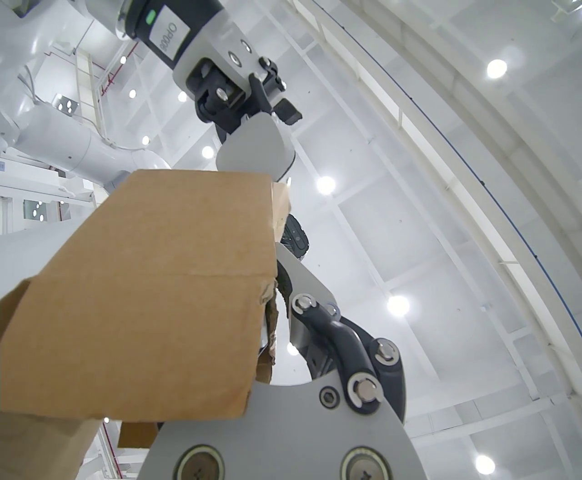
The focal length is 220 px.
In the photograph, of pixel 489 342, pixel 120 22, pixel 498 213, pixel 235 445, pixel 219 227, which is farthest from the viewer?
pixel 489 342

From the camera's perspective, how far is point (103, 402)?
1.82 inches

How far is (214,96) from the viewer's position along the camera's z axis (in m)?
0.131

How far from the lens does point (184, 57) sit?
13.0 centimetres

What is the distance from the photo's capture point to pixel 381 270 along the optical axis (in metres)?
4.694

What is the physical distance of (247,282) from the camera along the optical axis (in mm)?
66

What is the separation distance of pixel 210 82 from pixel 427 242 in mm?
5181

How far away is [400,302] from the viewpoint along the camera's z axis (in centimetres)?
447.7

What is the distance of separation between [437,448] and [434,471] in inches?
21.99

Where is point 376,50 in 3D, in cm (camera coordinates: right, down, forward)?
(188.7, -396.2, 418.4)

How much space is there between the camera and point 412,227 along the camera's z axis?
4.488m

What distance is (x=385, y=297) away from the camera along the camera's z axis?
4605 millimetres

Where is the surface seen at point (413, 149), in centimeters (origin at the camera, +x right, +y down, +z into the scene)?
(258.8, -191.1, 422.5)

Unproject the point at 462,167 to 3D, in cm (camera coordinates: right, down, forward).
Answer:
(305.2, -133.6, 355.3)

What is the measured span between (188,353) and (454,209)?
5174 millimetres

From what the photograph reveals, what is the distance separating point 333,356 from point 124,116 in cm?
950.3

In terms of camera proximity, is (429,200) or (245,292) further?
(429,200)

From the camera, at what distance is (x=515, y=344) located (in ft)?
11.733

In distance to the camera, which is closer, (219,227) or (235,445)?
(235,445)

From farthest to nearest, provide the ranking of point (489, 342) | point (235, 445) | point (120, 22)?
point (489, 342) → point (120, 22) → point (235, 445)

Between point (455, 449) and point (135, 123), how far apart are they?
38.771ft

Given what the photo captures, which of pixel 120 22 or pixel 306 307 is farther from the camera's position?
pixel 120 22

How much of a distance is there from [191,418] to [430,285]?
5213 mm
